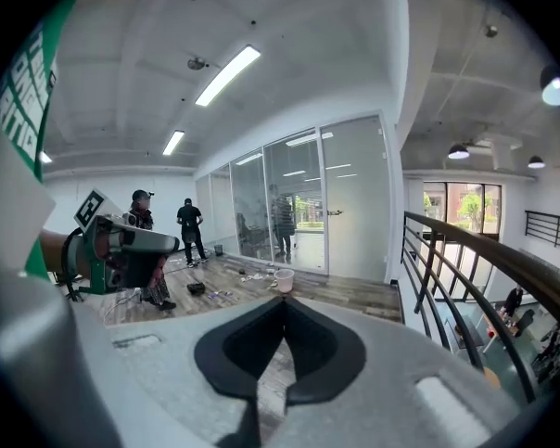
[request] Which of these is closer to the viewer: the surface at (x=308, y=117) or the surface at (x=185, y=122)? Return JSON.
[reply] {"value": "surface at (x=308, y=117)"}
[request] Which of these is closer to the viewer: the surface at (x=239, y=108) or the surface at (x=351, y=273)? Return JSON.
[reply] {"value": "surface at (x=351, y=273)"}
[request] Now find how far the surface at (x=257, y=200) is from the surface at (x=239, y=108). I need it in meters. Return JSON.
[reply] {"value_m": 2.22}
